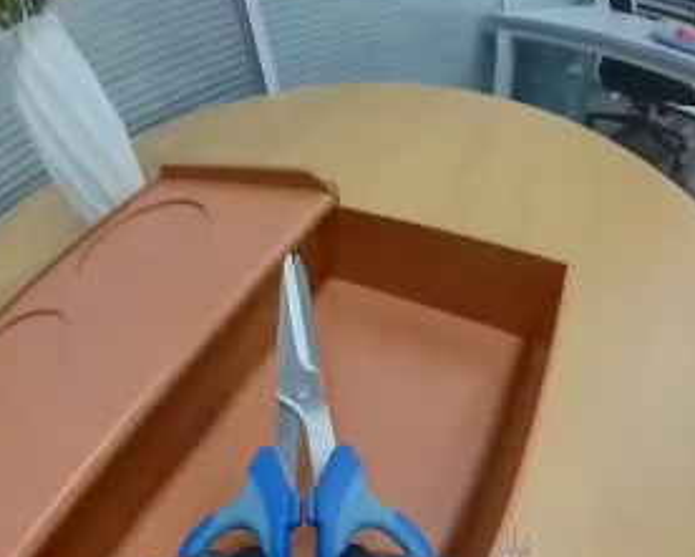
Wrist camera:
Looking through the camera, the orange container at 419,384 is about 191 mm away.
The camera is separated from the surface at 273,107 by 614 mm.
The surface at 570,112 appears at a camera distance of 2272 mm.
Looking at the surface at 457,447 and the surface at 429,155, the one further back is the surface at 429,155.
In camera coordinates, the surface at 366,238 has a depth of 213 mm.
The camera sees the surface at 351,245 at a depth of 222 mm.
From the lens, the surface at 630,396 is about 179 mm away.
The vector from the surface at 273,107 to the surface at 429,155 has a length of 326 mm.
